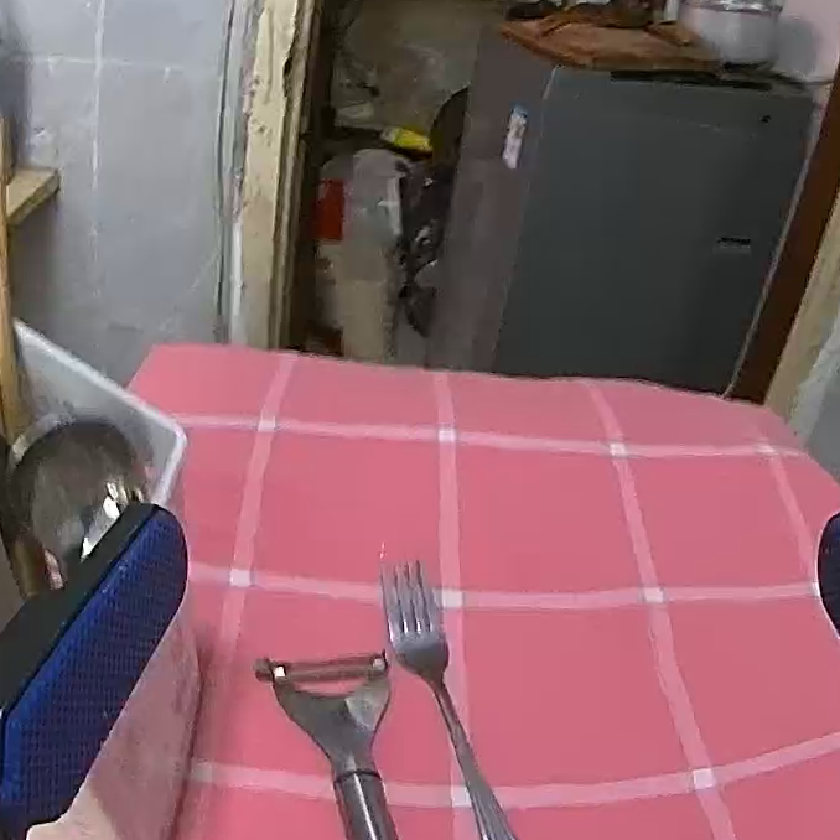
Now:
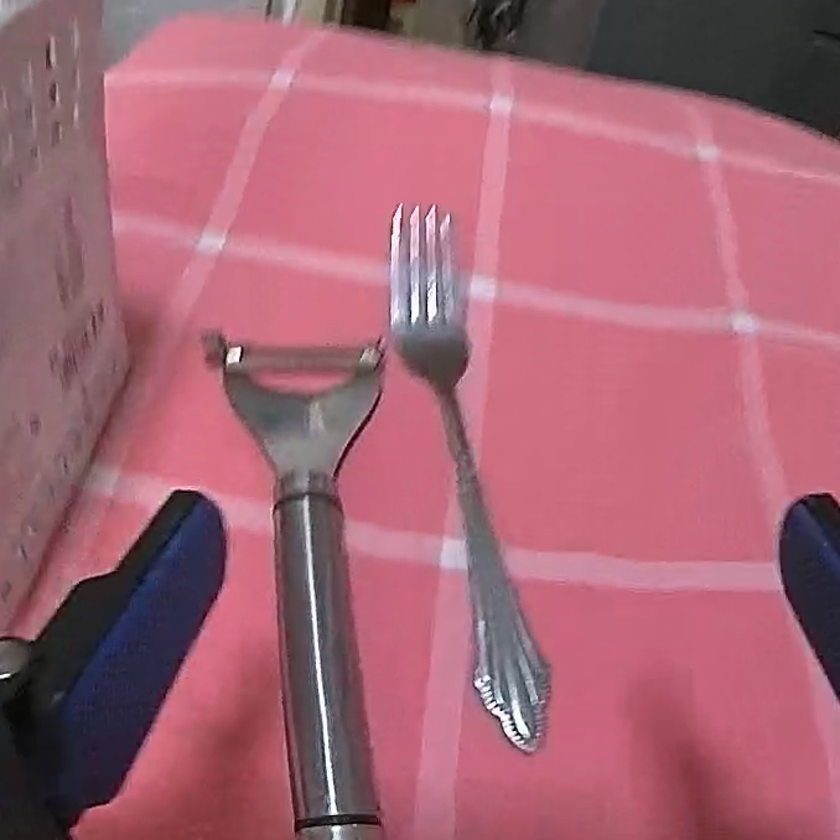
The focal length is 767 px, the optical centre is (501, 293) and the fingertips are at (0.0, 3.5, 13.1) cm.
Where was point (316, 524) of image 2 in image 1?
[366, 790]
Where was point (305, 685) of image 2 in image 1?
out of view
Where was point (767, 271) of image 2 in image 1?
[671, 548]
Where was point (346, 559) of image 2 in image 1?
[389, 810]
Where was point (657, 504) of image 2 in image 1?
[599, 744]
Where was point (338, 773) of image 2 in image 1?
out of view
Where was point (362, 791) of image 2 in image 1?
out of view
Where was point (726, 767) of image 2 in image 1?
out of view
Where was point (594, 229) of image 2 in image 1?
[530, 536]
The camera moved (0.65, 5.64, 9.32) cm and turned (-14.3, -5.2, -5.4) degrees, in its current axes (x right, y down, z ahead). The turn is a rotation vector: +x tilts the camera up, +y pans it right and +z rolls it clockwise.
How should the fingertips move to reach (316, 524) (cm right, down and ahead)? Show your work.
Match in image 1: (366, 790)
Lens distortion: too large to triangulate
Estimated depth: about 18.5 cm
Right of the camera: about -4.7 cm
Down from the camera: about 5.9 cm
Offset = (right, down, depth) - fingertips = (-4.7, 5.9, 18.5) - (0.0, 3.5, 13.1) = (-4.7, 2.4, 5.4) cm
Between the fingers? no
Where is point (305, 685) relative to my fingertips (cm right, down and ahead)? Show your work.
Match in image 1: out of view, so can't triangulate
Estimated depth: about 15.2 cm
Right of the camera: about -4.4 cm
Down from the camera: about 8.8 cm
Offset = (right, down, depth) - fingertips = (-4.4, 8.8, 15.2) - (0.0, 3.5, 13.1) = (-4.4, 5.3, 2.1) cm
Between the fingers? no
